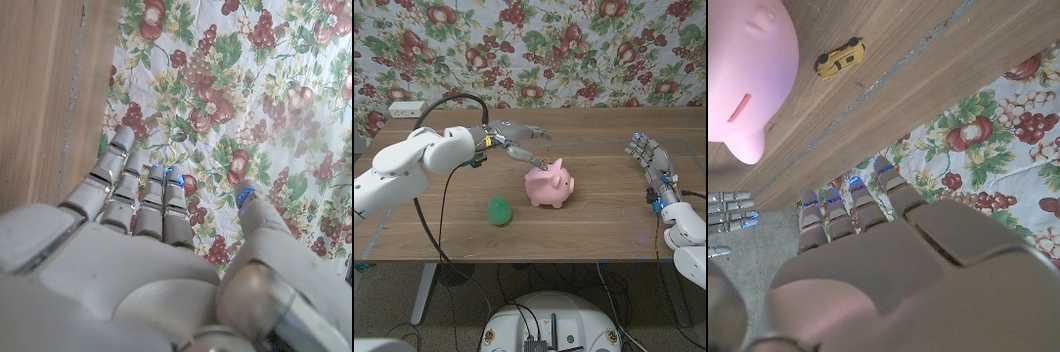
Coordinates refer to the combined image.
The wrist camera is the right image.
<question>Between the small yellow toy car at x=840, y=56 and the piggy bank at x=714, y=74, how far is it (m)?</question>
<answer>Estimated: 0.183m.</answer>
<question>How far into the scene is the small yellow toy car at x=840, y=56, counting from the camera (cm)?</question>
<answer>28.1cm, roughly.</answer>
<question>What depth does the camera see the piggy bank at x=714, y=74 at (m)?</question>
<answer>Close to 0.125m.</answer>
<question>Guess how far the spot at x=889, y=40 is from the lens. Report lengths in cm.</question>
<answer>Estimated at 31.1cm.</answer>
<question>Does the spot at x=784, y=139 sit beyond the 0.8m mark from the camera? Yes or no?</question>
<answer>no</answer>
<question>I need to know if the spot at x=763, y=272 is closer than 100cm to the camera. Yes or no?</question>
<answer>yes</answer>
